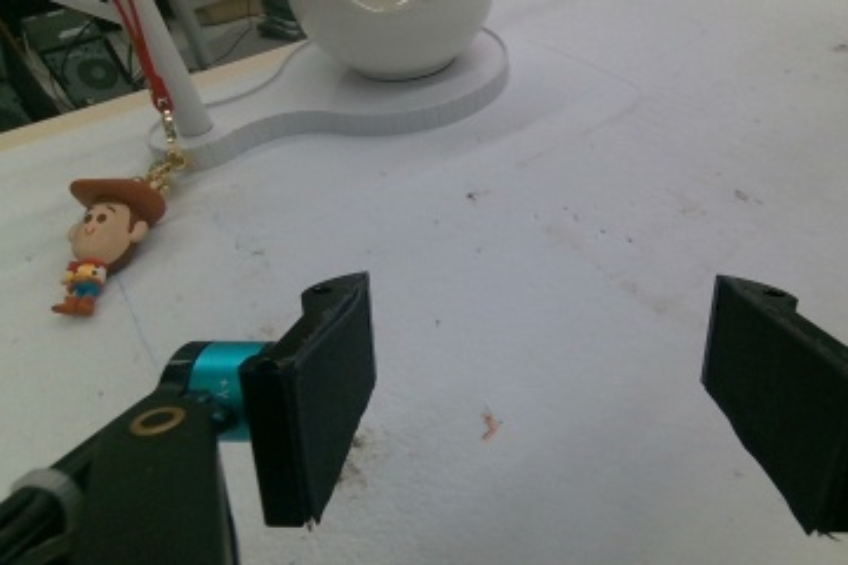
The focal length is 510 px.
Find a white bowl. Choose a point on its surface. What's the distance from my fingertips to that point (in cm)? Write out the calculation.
Where the fingertips would meet: pixel (533, 316), depth ≈ 11.4 cm
White bowl: pixel (396, 41), depth ≈ 31.0 cm
Ahead = object depth − fingertip depth = 31.0 − 11.4 = 19.6 cm
Right of the fingertips ≈ -6.6 cm
Down from the fingertips ≈ -15.5 cm
Straight-line distance = √(ahead² + right² + down²) = √(19.6² + (-6.6)² + (-15.5)²) = 25.8 cm
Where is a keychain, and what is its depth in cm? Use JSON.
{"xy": [123, 203], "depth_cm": 25.5}
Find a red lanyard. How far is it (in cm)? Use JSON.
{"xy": [159, 88], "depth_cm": 25.8}
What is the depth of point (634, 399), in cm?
19.4
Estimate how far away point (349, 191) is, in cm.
28.9
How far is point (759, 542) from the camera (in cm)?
15.9
